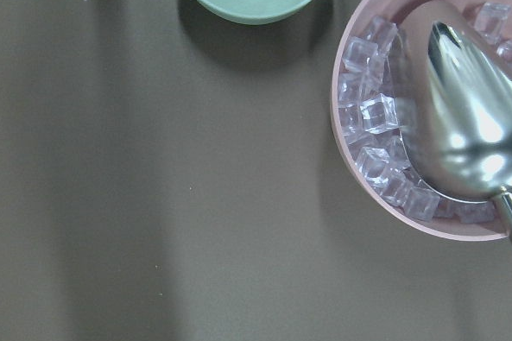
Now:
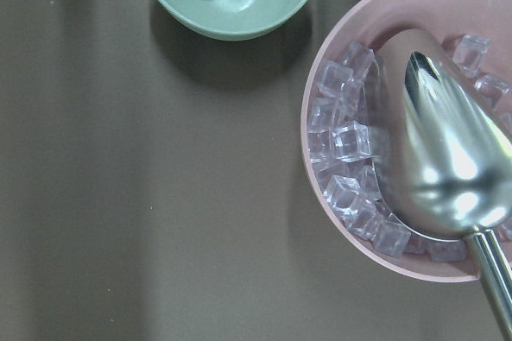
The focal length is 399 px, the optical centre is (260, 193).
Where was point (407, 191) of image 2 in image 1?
[434, 157]
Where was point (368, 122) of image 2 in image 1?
[394, 94]
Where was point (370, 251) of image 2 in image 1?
[403, 215]
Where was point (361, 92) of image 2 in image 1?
[385, 66]
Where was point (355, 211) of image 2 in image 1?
[385, 180]
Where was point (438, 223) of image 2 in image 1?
[466, 185]
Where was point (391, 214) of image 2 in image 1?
[420, 180]
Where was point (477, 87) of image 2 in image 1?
[499, 53]
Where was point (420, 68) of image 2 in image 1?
[442, 37]
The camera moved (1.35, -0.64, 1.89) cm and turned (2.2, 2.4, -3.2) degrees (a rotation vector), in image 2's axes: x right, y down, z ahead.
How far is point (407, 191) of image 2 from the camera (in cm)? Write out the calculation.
Same point in image 1: (434, 157)
Lens distortion: small
Without the rotation = (434, 157) rotated by (-2.2, -2.4, 3.2) degrees = (415, 182)
Shift in y = 182 − 191 = -9 px, too small to triangulate
Estimated depth ≈ 26.4 cm
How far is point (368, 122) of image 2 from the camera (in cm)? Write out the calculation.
Same point in image 1: (394, 94)
Lens distortion: small
Without the rotation = (394, 94) rotated by (-2.2, -2.4, 3.2) degrees = (379, 118)
Shift in x = 379 − 368 = 11 px
Pixels from centre = 379 − 260 = 119 px
Depth = (focal length × move right − pixels from centre × move ahead) ÷ shift = (399 × 1.35 − 119 × 1.89) ÷ 11 = (538.65 − 224.91) ÷ 11 = 313.74 ÷ 11 = 28.5 cm
